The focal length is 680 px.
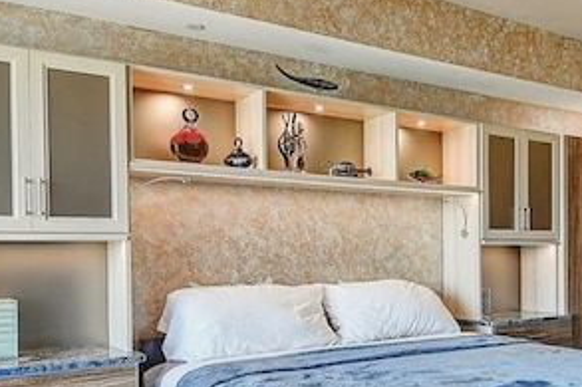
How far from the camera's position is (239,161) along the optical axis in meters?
3.58

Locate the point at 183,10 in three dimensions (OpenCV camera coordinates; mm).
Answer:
(-464, -828, 3349)

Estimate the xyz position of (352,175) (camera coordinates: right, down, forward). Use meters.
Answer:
(0.36, -0.10, 3.89)

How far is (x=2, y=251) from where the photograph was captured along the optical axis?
3.33 m

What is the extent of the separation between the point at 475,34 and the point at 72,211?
2487 millimetres

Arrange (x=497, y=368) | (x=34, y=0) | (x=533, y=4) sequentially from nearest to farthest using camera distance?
1. (x=497, y=368)
2. (x=34, y=0)
3. (x=533, y=4)

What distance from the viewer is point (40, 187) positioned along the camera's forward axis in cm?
306

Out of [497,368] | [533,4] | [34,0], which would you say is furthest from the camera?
[533,4]

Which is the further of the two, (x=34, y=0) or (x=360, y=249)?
(x=360, y=249)

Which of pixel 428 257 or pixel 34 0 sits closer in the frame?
pixel 34 0

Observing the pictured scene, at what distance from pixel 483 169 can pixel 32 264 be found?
259cm

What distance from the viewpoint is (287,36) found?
12.0ft

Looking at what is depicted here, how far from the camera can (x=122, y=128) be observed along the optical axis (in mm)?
3232

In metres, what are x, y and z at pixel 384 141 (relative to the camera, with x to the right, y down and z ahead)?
(0.57, -0.31, 4.07)

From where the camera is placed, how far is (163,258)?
3651 mm

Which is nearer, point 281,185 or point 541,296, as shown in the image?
point 281,185

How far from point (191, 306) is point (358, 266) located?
4.08 feet

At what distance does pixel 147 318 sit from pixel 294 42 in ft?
5.31

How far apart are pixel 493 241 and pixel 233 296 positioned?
1807 millimetres

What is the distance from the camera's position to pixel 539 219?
4.46 meters

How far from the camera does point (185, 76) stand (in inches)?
136

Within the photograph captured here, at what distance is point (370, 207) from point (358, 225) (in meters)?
0.15

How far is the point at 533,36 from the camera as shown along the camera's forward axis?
14.3 feet
